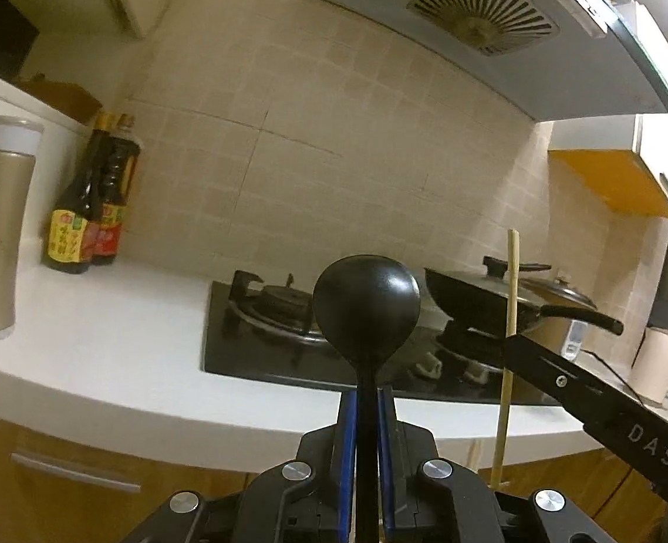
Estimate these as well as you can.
Measured from the camera, the farther of the spot at x=226, y=80 and the spot at x=198, y=451 is the spot at x=226, y=80.
Looking at the spot at x=630, y=147 and the spot at x=74, y=431, the camera sits closer to the spot at x=74, y=431.
Checking the spot at x=279, y=386 against the spot at x=583, y=130, the one with less depth is the spot at x=279, y=386.
The camera's distance to the spot at x=402, y=257 comes out to 0.946 m.
The direct distance between the spot at x=198, y=451 and the spot at x=402, y=257 works out to 0.773 m.
